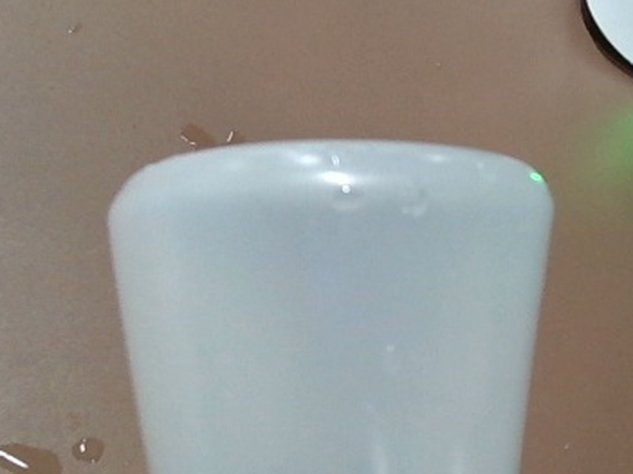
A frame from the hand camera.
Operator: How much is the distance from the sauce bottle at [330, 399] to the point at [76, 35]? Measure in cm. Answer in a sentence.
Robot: The segment joining the sauce bottle at [330, 399] and the point at [76, 35] has a length of 35.3 centimetres.
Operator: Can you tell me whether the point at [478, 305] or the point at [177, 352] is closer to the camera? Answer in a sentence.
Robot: Of the two, the point at [478, 305] and the point at [177, 352], the one nearest the camera is the point at [177, 352].
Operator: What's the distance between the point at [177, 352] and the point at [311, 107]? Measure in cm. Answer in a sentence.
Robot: The segment joining the point at [177, 352] and the point at [311, 107] has a length of 32.8 centimetres.
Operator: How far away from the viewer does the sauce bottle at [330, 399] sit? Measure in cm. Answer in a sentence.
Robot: The sauce bottle at [330, 399] has a depth from the camera of 10.0 centimetres.
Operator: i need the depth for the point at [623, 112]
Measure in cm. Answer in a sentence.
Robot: The camera sees the point at [623, 112] at a depth of 50.4 centimetres.
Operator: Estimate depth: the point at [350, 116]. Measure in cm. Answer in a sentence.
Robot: The point at [350, 116] is at a depth of 42.8 centimetres.
